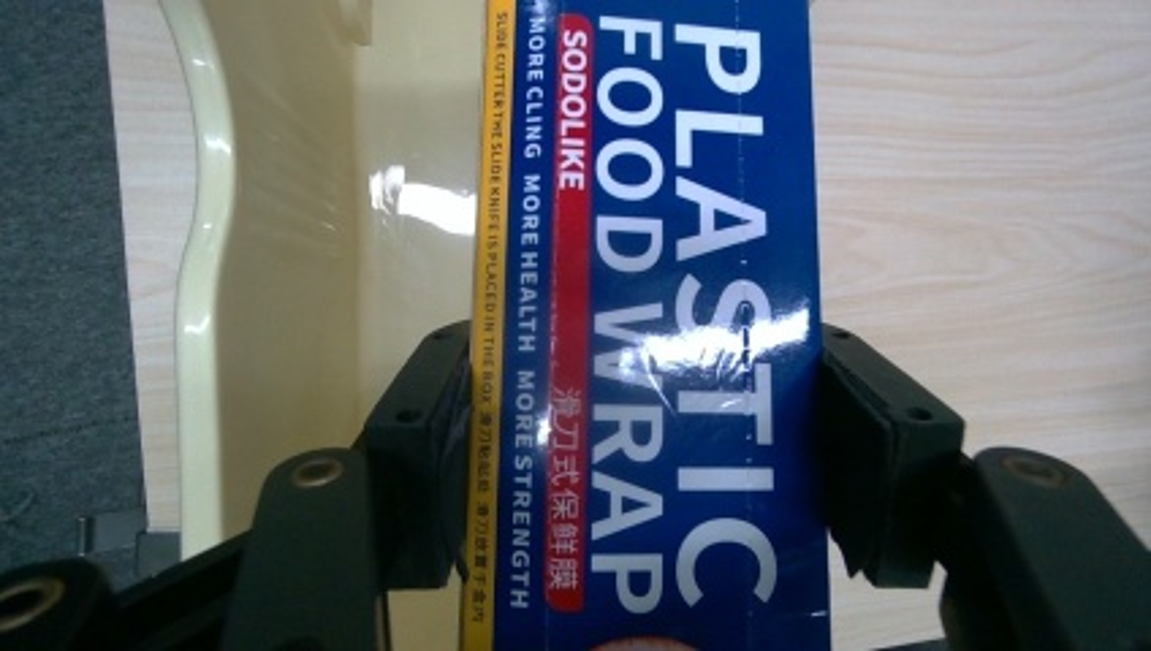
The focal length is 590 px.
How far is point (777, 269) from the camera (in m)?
0.093
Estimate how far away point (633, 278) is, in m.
0.091
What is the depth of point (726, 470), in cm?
8.7
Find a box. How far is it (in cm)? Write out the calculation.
Position in the image: (650, 543)
Edge pixels: (473, 324), (818, 324)
Size in the image = 818 - 473 = 345 px
True size ≈ 5.4 cm
Distance = focal length · true size / size in the image = 590 · 5.4 / 345 = 9.2 cm
